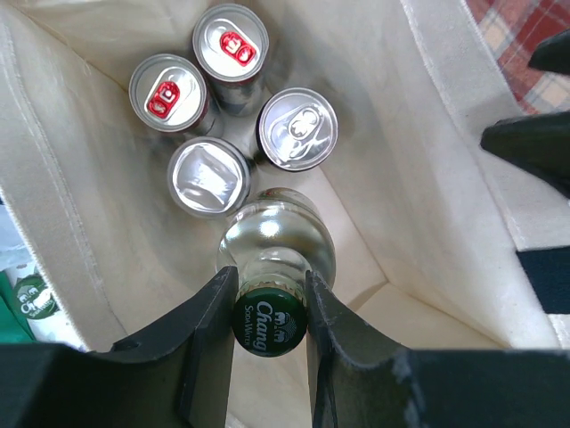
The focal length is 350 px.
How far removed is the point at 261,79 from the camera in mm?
273

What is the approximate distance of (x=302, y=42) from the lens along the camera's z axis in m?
0.228

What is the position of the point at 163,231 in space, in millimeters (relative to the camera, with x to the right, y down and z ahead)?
(-96, 11, 262)

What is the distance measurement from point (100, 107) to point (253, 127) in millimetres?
172

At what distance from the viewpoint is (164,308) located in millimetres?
215

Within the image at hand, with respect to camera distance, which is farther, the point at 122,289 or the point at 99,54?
the point at 99,54

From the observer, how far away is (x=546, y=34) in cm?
36.7

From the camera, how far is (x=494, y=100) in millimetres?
144

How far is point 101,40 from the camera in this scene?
0.204 meters

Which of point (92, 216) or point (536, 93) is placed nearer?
point (92, 216)

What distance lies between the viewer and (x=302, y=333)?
0.122 metres

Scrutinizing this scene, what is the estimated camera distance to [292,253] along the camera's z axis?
0.508 feet

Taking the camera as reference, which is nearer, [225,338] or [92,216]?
[225,338]

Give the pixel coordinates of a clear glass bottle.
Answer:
(276, 234)

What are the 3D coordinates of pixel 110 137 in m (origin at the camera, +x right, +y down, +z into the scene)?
(-0.120, -0.053, 0.231)

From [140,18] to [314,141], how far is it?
0.127 m

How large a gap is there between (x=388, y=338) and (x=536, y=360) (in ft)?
0.151

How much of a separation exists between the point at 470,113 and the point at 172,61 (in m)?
0.190
